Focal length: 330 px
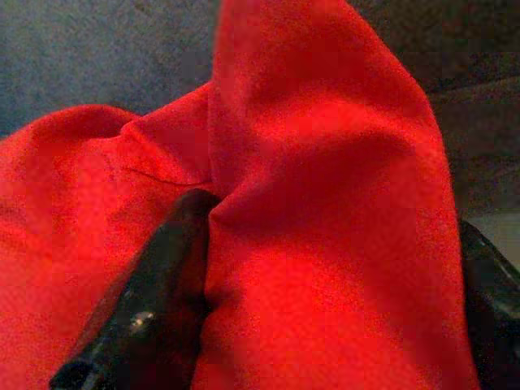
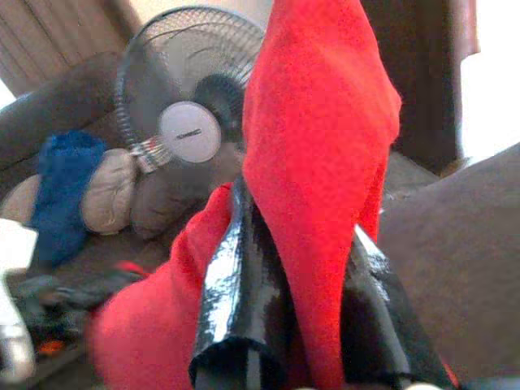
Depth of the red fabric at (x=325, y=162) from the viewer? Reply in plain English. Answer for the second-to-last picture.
2.6 inches from the camera.
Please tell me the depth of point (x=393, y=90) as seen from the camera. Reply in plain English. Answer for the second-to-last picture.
I'd estimate 2.6 inches.
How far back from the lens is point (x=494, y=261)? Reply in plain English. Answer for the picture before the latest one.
Somewhere near 2.5 inches.
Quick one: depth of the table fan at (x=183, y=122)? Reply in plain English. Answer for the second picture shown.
20.1 inches from the camera.
